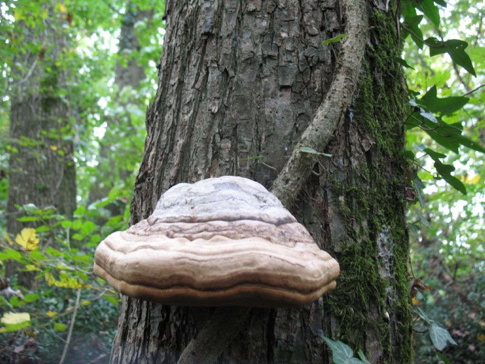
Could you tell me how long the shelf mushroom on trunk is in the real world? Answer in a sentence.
Tip to tip, the shelf mushroom on trunk measures about 22.9 cm.
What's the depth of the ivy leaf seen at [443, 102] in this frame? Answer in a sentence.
The picture puts the ivy leaf seen at [443, 102] at a depth of 63.3 cm.
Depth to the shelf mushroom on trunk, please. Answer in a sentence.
The estimated depth of the shelf mushroom on trunk from the camera is 46.4 cm.
